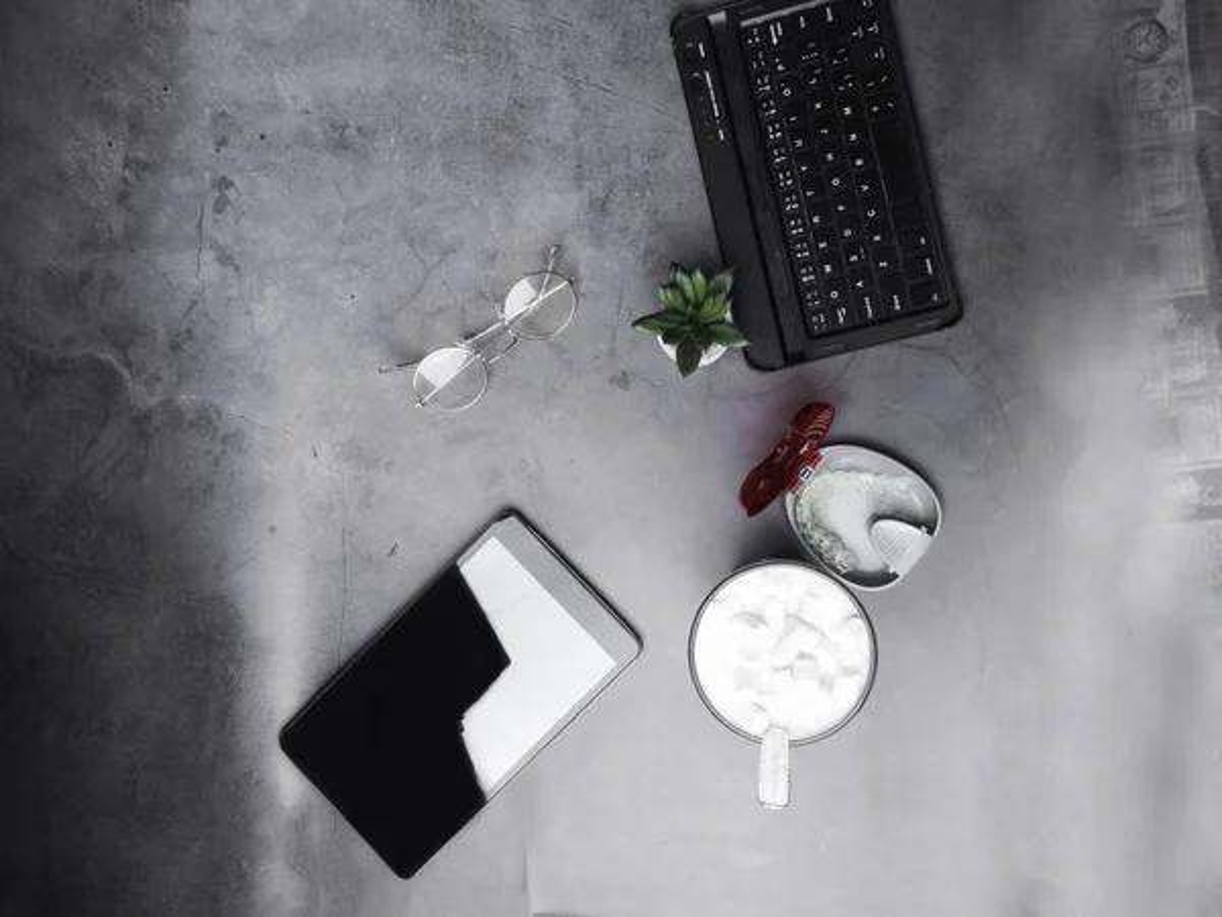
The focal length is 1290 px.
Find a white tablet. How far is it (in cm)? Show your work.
Pixel: (457, 693)
Edge pixels: (343, 812), (575, 575)
Apparent size = √((575 − 343)² + (812 − 575)²) = 332 px
Real size ≈ 20.9 cm
Depth = focal length × real size ÷ apparent size = 1290 × 20.9 ÷ 332 = 81.2 cm
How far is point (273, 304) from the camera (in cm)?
82.1
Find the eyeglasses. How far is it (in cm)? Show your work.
Pixel: (477, 353)
Edge pixels: (416, 402), (575, 278)
Apparent size = √((575 − 416)² + (402 − 278)²) = 202 px
Real size ≈ 12.6 cm
Depth = focal length × real size ÷ apparent size = 1290 × 12.6 ÷ 202 = 80.5 cm
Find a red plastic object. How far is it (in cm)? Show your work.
Pixel: (789, 459)
Edge pixels: (746, 510), (829, 406)
Apparent size = √((829 − 746)² + (510 − 406)²) = 133 px
Real size ≈ 8.0 cm
Depth = focal length × real size ÷ apparent size = 1290 × 8.0 ÷ 133 = 77.6 cm
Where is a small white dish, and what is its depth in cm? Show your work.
Pixel: (862, 512)
Edge pixels: (805, 477), (931, 541)
Apparent size = √((931 − 805)² + (541 − 477)²) = 141 px
Real size ≈ 8.6 cm
Depth = focal length × real size ÷ apparent size = 1290 × 8.6 ÷ 141 = 78.7 cm
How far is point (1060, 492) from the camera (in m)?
0.787
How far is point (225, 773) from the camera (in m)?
0.830
